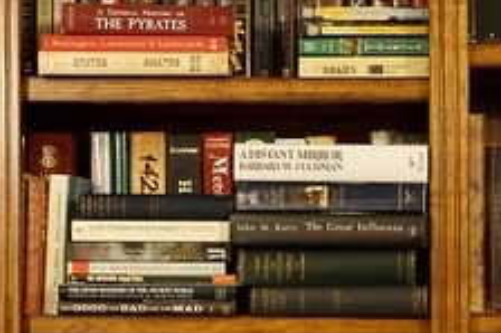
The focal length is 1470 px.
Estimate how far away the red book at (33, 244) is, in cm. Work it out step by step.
Edge pixels: (35, 175), (34, 315)
True size ≈ 18.4 cm
Apparent size = sqrt((35 - 34)^2 + (315 - 175)^2) = 140 px
Depth = focal length * true size / apparent size = 1470 * 18.4 / 140 = 193.2 cm
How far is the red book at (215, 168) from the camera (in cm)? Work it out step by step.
Edge pixels: (217, 133), (217, 196)
True size ≈ 8.5 cm
Apparent size = 196 - 133 = 63 px
Depth = focal length * true size / apparent size = 1470 * 8.5 / 63 = 198.3 cm
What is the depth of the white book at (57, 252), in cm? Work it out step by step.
Edge pixels: (57, 174), (56, 314)
True size ≈ 18.5 cm
Apparent size = sqrt((57 - 56)^2 + (314 - 174)^2) = 140 px
Depth = focal length * true size / apparent size = 1470 * 18.5 / 140 = 194.2 cm
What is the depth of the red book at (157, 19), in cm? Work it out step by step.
Edge pixels: (61, 19), (234, 20)
True size ≈ 22.4 cm
Apparent size = sqrt((234 - 61)^2 + (20 - 19)^2) = 173 px
Depth = focal length * true size / apparent size = 1470 * 22.4 / 173 = 190.3 cm
